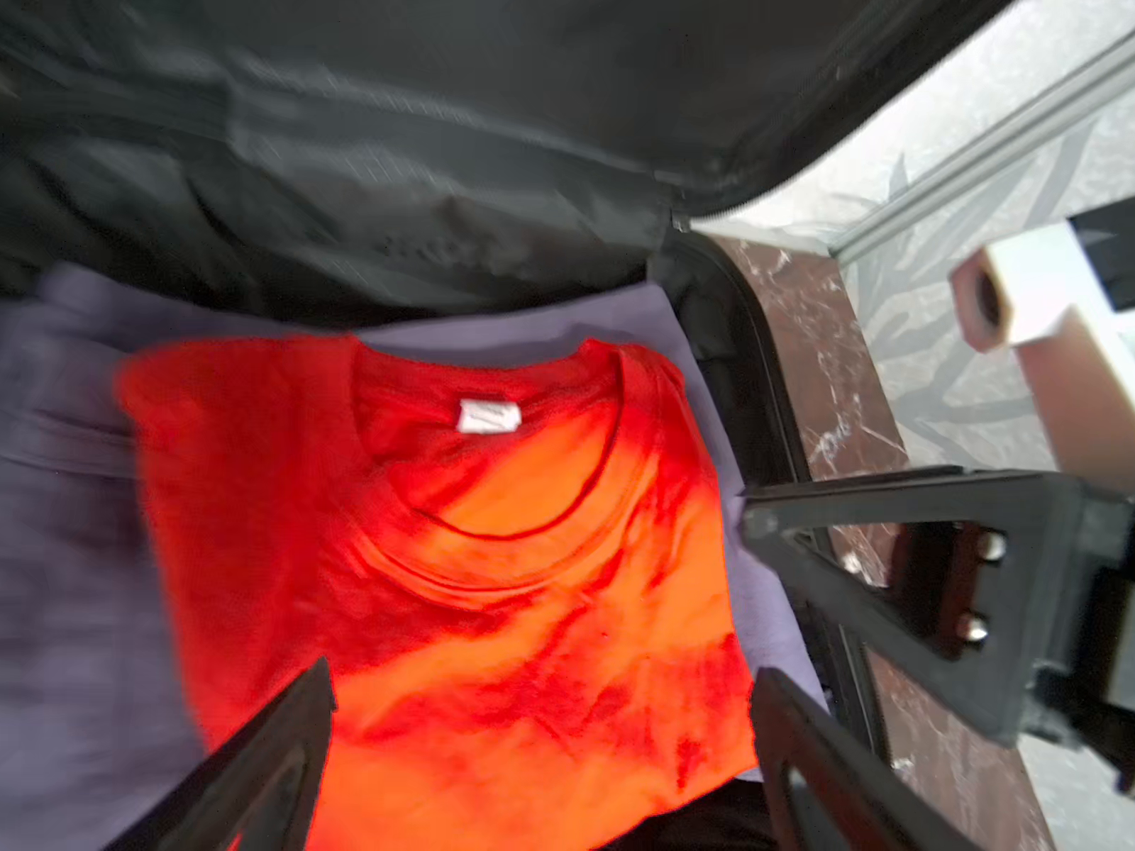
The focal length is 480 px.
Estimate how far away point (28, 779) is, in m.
0.12
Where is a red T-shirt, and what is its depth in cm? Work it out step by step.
Position in the image: (498, 574)
Edges: (169, 605), (725, 579)
Apparent size = √((725 - 169)² + (605 - 579)²) = 557 px
Actual size ≈ 23.9 cm
Distance = focal length × actual size / apparent size = 480 × 23.9 / 557 = 20.6 cm
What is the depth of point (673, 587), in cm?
24.9
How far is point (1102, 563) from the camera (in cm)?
11.7
